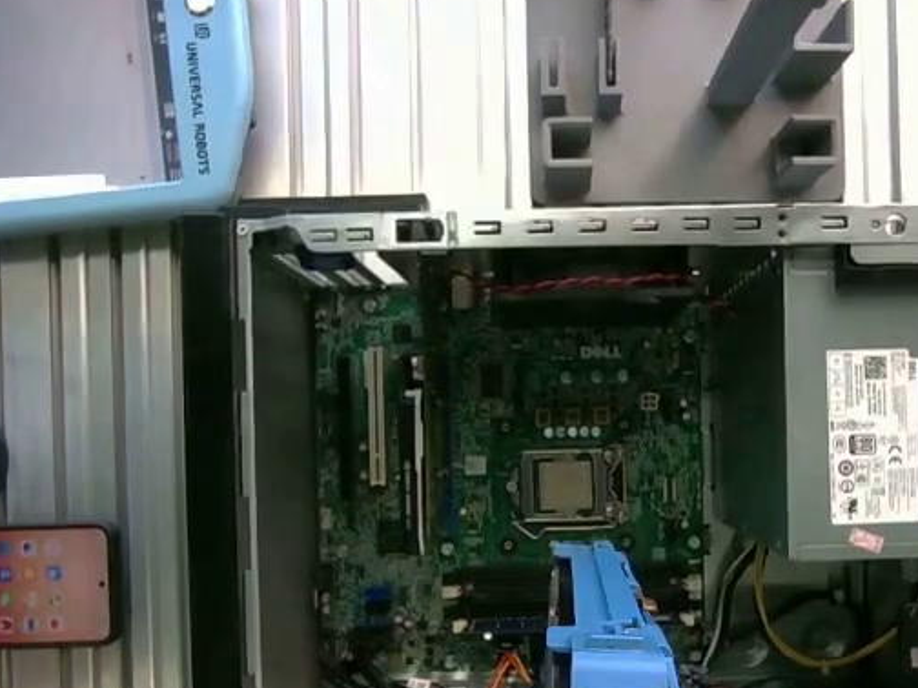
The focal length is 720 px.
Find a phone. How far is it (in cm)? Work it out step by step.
Location: (50, 596)
Endpoints: (51, 526), (51, 647)
Apparent size = 647 − 526 = 121 px
Real size ≈ 7.7 cm
Distance = focal length × real size / apparent size = 720 × 7.7 / 121 = 45.8 cm
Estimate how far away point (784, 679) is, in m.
0.462
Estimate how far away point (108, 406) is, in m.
0.468
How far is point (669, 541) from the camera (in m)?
0.460
